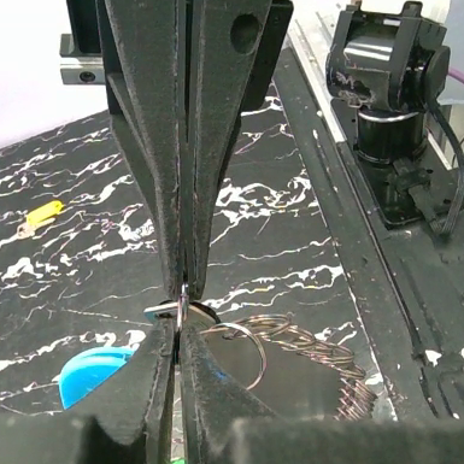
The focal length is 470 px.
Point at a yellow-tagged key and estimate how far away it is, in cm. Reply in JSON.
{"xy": [53, 207], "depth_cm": 60.4}
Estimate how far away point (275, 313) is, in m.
0.421
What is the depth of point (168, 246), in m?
0.146
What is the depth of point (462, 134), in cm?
46.3
